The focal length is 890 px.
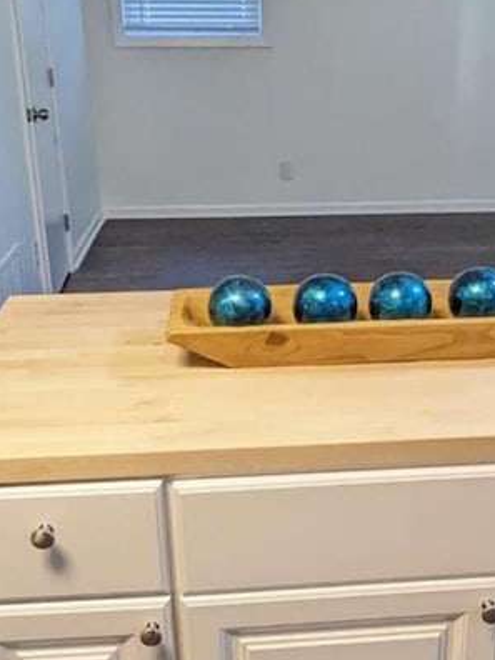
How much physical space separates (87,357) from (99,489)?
31 cm

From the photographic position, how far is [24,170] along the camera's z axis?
4022 millimetres

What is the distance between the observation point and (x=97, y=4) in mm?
5673

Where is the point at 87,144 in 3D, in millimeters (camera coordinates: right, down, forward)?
(-949, -1119, 5541)

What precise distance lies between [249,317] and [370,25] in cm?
486

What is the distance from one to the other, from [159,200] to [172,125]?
1.64 feet

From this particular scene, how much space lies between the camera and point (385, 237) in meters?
5.45

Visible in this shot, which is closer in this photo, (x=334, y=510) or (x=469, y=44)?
(x=334, y=510)

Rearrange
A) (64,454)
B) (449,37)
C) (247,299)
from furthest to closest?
(449,37)
(247,299)
(64,454)

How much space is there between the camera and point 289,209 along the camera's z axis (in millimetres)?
6049

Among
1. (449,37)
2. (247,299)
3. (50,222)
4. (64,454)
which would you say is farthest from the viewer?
(449,37)

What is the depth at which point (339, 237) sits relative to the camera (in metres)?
5.48

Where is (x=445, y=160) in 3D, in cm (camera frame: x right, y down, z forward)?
(135, -115, 597)

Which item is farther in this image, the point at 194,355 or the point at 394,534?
the point at 194,355

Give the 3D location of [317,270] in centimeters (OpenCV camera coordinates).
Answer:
(39, -32, 484)

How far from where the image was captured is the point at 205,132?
5.91 metres

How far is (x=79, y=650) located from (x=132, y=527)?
20cm

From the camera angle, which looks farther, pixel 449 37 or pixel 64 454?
pixel 449 37

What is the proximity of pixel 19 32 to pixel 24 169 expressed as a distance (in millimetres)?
569

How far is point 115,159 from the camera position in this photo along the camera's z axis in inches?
235

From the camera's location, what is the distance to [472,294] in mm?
1345

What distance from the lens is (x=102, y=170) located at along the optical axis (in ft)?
19.6

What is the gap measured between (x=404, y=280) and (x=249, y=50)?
4.71 meters
